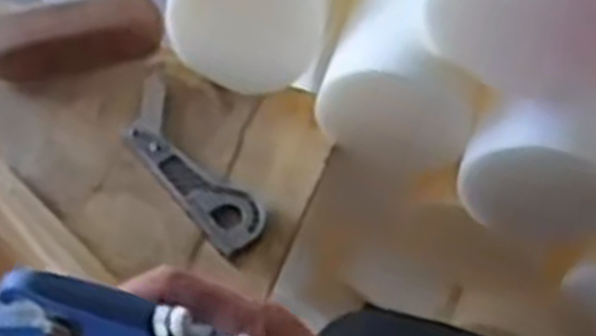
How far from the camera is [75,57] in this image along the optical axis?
900mm

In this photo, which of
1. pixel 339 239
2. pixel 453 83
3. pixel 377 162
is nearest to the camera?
pixel 453 83

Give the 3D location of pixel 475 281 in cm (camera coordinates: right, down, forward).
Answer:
(17.0, 10.9, 96.6)

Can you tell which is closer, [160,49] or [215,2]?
[215,2]

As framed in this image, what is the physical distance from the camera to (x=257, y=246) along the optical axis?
2.676ft

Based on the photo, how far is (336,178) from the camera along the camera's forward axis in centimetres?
91.5

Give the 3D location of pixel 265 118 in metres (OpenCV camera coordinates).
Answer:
(-0.028, -0.043, 0.884)

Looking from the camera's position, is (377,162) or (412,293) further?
(412,293)

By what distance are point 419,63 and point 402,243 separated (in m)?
0.235

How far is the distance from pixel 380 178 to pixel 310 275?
0.225m

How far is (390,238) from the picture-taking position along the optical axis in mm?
961

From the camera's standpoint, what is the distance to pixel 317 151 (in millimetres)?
872

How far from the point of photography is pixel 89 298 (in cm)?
40.6

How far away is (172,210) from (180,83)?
0.135 metres

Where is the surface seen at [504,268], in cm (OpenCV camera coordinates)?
(19.2, 9.4, 93.5)

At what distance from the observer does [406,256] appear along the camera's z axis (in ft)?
3.218

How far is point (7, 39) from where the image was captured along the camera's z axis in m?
0.901

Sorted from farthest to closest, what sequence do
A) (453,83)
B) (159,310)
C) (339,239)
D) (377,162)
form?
(339,239)
(377,162)
(453,83)
(159,310)

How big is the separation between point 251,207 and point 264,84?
0.117 metres

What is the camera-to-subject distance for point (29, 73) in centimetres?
89.8

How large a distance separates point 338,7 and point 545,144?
0.427 metres

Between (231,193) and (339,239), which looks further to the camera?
(339,239)

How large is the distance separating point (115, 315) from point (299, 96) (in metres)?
0.528
